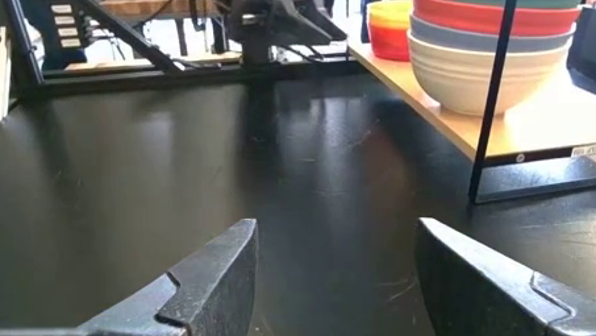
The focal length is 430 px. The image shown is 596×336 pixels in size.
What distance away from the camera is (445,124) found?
1.365ft

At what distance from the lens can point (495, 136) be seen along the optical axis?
399 millimetres

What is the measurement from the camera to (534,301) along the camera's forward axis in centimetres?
6.5

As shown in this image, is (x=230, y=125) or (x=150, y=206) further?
(x=230, y=125)

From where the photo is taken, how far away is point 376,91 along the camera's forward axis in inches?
26.18

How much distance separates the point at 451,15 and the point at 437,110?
0.355 feet

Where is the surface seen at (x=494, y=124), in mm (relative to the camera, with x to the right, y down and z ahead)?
(195, -43, 424)

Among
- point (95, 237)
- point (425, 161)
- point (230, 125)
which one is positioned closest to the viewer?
point (95, 237)

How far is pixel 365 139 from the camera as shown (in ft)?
1.675

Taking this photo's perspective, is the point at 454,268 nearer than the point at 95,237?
Yes

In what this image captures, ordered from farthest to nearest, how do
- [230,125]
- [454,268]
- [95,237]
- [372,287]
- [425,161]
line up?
[230,125] > [425,161] > [95,237] > [372,287] > [454,268]

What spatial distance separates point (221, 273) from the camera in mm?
74

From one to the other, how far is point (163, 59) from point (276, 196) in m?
0.387

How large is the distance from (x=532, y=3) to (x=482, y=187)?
16.5 cm

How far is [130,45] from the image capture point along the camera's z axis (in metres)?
0.649

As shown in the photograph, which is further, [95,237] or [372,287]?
[95,237]

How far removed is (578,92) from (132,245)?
51.3cm

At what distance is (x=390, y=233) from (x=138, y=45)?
1.633 feet

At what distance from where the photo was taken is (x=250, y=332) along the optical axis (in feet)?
0.864

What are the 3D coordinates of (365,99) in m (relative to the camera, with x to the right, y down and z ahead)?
(0.099, -0.100, 0.631)

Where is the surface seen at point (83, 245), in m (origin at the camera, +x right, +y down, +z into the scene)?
(-0.176, 0.064, 0.352)

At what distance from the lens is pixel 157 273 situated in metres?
0.317

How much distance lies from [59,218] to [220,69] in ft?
1.292
